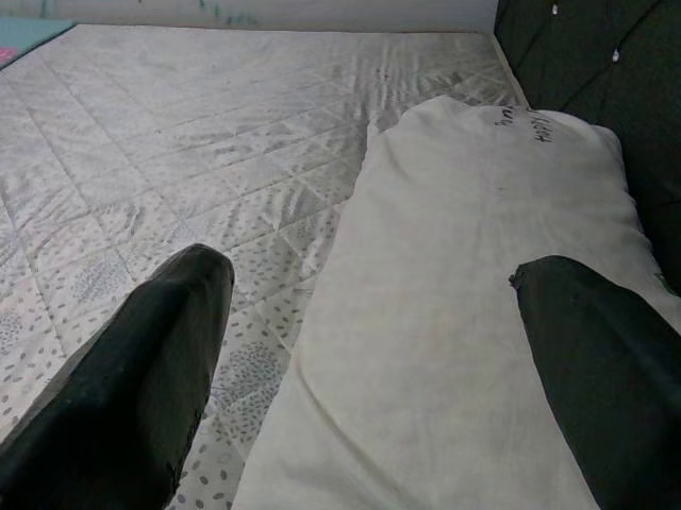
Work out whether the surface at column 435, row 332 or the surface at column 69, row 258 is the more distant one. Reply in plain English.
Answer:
The surface at column 69, row 258 is the more distant one.
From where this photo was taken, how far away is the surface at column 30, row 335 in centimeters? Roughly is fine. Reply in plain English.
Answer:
It's about 48 cm away.
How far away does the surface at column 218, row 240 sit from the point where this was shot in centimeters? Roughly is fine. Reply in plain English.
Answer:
59 cm or so.
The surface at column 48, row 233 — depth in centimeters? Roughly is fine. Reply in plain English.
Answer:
Close to 61 cm.
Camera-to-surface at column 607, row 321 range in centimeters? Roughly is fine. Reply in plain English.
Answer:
7 cm.
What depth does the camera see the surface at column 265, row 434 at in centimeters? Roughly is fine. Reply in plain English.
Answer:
31 cm, roughly.
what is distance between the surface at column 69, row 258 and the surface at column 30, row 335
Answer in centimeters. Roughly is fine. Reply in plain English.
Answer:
12 cm or so.
